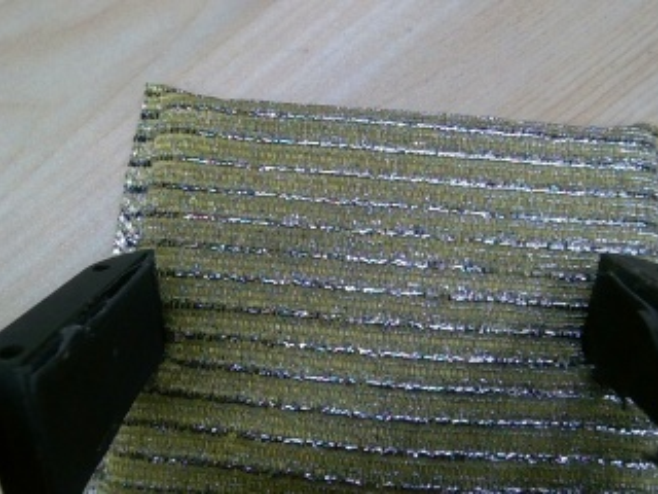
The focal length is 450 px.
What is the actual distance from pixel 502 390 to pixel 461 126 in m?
0.07

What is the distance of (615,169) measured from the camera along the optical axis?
0.367 ft

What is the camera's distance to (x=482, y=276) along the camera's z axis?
0.310ft

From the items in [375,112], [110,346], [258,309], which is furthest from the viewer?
[375,112]

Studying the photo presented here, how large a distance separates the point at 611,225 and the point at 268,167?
3.19 inches

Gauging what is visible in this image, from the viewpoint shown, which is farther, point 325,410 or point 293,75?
point 293,75

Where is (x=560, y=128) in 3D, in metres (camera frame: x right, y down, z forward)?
(0.060, -0.031, 0.114)

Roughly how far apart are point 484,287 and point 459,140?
0.133 ft

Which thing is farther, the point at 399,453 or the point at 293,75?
the point at 293,75

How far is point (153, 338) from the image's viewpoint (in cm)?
8.7

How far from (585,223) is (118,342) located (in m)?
0.10

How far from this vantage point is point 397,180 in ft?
0.37

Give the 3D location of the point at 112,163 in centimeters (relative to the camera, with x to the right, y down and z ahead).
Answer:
(-5.5, -2.1, 11.4)

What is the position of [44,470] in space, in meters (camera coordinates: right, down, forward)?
(-0.038, 0.029, 0.059)

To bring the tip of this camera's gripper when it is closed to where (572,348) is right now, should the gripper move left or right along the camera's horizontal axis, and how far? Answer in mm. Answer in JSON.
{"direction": "right", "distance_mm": 39}

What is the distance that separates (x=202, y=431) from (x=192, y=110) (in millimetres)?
77

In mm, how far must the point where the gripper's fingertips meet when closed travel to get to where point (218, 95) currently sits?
62

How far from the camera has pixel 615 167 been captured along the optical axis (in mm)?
112

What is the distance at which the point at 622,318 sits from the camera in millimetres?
78

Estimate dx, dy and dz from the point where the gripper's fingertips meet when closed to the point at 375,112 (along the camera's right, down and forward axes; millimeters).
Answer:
(1, -42, 2)

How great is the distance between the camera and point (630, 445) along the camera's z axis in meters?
0.09

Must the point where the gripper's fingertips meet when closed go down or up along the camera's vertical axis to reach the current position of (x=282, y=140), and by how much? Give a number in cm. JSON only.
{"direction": "up", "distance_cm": 3.4}

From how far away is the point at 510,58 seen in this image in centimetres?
11.9

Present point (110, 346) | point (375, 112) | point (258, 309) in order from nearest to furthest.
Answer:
point (110, 346)
point (258, 309)
point (375, 112)

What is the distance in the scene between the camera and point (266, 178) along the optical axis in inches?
4.41

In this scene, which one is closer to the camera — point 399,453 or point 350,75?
point 399,453

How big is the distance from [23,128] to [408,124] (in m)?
0.10
